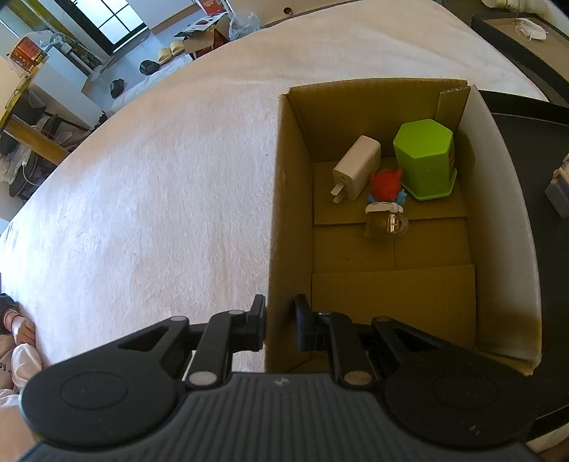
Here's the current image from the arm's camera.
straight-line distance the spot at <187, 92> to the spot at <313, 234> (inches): 13.1
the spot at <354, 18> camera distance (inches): 12.2
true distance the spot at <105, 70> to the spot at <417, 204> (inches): 114.0
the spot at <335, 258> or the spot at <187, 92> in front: spot at <335, 258>
